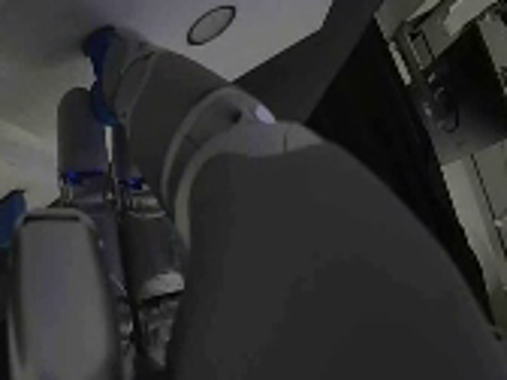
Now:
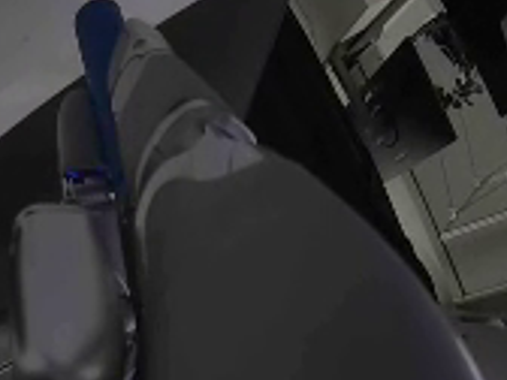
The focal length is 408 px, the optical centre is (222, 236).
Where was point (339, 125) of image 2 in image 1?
[401, 108]
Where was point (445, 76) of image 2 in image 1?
out of view
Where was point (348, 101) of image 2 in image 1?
[410, 79]
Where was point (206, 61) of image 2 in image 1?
[287, 86]
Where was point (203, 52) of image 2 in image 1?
[286, 81]
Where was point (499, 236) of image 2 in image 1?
out of view
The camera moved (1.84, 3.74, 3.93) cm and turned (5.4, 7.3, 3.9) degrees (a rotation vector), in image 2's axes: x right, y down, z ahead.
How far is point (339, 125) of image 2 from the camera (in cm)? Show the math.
Same point in image 1: (401, 108)
Lens distortion: too large to triangulate
Depth by eye ≈ 132.5 cm
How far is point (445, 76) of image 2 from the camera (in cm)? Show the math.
Same point in image 1: out of view, so can't triangulate
Depth by eye ≈ 249.5 cm
